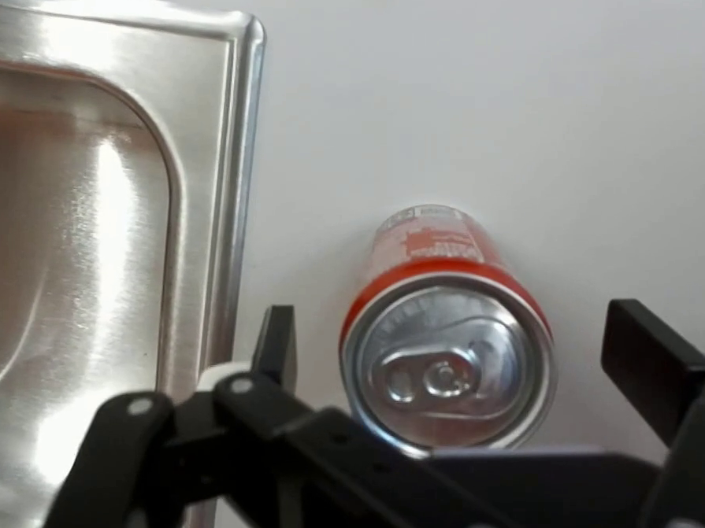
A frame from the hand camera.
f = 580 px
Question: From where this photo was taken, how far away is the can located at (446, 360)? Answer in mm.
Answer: 153 millimetres

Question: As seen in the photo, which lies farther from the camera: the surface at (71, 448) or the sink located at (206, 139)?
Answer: the surface at (71, 448)

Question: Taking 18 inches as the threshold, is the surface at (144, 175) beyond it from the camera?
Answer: no

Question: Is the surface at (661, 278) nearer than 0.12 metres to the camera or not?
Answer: no

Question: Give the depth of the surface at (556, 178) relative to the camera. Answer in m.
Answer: 0.235 metres

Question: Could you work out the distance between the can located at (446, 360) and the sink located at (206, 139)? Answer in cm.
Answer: 14.4 centimetres

